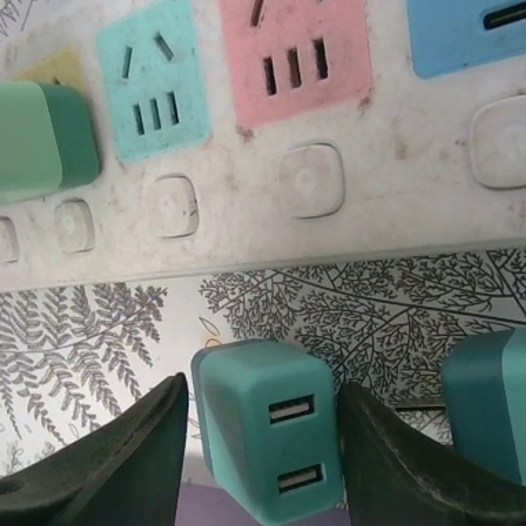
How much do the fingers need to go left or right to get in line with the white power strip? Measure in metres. 0.023 meters right
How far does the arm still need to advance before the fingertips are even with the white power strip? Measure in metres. 0.011 meters
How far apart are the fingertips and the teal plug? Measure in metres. 0.025 meters
